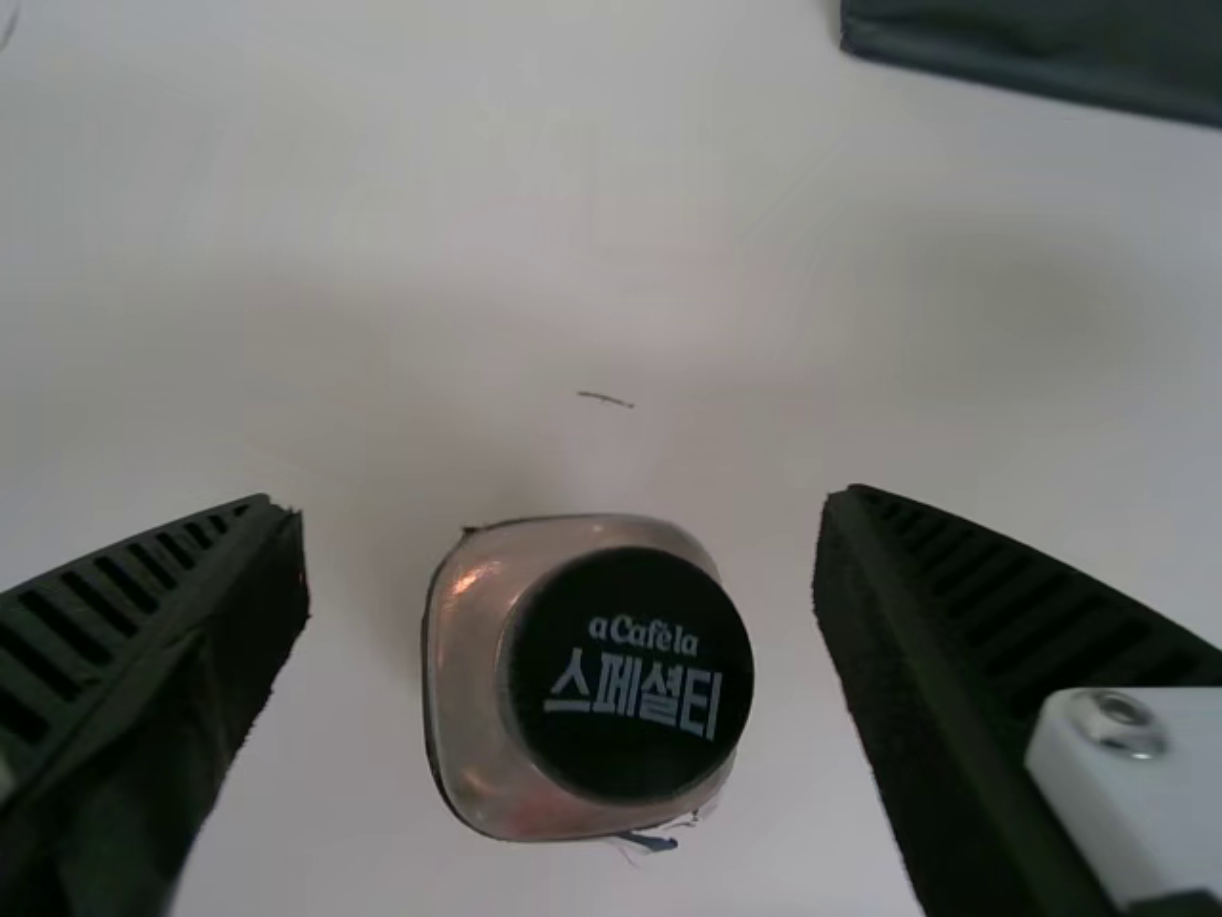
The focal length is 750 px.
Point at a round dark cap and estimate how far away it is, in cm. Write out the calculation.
Pixel: (631, 648)
Edges: (631, 549), (631, 801)
Apparent size = 801 - 549 = 252 px
Real size ~ 3.7 cm
Distance = focal length * real size / apparent size = 750 * 3.7 / 252 = 11.0 cm
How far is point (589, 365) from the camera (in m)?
0.303
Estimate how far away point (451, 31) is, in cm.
33.1
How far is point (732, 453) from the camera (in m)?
0.305
